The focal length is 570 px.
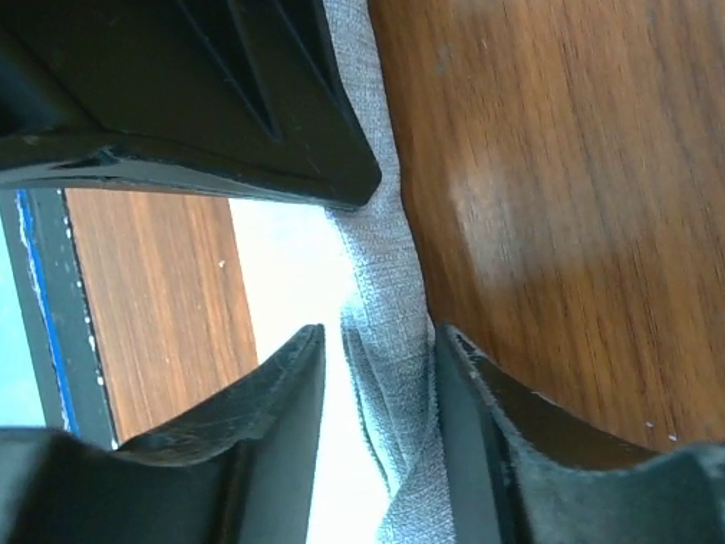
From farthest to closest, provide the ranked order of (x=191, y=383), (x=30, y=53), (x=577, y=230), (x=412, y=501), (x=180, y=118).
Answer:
(x=191, y=383), (x=412, y=501), (x=577, y=230), (x=180, y=118), (x=30, y=53)

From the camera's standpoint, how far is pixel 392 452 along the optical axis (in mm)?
151

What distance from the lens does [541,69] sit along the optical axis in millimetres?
130

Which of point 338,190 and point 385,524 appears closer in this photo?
point 338,190

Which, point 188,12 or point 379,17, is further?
point 379,17

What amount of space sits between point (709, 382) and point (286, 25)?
11.7 centimetres

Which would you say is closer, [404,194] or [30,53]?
[30,53]

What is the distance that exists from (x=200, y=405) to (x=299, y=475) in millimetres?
21

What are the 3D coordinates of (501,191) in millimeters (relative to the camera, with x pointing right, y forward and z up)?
(36, 143, 20)

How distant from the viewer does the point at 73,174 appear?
9.4 centimetres

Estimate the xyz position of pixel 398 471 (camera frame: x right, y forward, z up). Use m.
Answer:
(0.010, 0.151, -0.053)

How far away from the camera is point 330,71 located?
0.127m

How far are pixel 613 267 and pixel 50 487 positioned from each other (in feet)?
0.396

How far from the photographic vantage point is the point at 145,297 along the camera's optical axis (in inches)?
11.57

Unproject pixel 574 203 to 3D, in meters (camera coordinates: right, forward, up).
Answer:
(0.050, 0.130, 0.016)

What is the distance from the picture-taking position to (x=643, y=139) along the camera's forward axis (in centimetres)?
11.7

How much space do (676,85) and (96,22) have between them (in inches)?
4.21

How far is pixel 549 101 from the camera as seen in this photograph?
0.131 metres

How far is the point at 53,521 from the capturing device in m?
0.033

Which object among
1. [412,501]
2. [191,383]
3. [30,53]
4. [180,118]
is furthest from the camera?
[191,383]

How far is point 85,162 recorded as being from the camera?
83mm

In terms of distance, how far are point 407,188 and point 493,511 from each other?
110 mm

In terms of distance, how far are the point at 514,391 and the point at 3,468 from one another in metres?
0.079
